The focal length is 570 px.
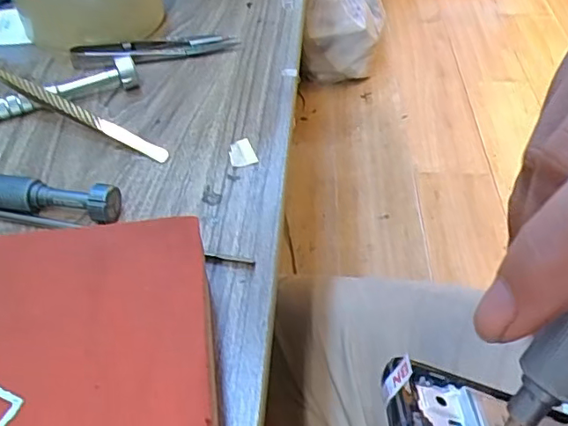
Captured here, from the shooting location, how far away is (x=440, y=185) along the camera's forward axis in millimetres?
1333

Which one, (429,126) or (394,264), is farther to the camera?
(429,126)

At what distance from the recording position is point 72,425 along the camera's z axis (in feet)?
0.529

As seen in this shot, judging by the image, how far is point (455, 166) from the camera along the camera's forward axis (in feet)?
4.585

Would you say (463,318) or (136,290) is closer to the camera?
(136,290)

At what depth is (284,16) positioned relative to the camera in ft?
1.340

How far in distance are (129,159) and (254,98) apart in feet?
0.275

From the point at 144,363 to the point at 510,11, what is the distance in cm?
216.1

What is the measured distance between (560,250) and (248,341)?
139mm

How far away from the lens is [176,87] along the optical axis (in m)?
0.346

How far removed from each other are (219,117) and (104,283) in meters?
0.153

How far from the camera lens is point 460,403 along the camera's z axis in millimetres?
180

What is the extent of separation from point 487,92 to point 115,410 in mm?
1693

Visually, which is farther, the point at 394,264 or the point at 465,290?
the point at 394,264

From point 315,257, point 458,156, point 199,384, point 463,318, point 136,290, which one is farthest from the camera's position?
point 458,156

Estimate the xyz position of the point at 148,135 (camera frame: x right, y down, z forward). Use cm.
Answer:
(-7.5, -4.3, 31.9)

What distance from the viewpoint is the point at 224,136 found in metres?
0.314

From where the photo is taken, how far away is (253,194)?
0.926 feet

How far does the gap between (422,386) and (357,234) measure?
1.122m

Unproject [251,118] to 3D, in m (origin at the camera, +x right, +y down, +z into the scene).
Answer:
(-0.018, -0.053, 0.324)

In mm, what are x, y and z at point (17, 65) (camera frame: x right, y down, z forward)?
(-171, -95, 369)

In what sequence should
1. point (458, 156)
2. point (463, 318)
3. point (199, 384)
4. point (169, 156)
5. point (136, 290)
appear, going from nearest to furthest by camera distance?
point (199, 384), point (136, 290), point (169, 156), point (463, 318), point (458, 156)

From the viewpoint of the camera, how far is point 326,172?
55.05 inches
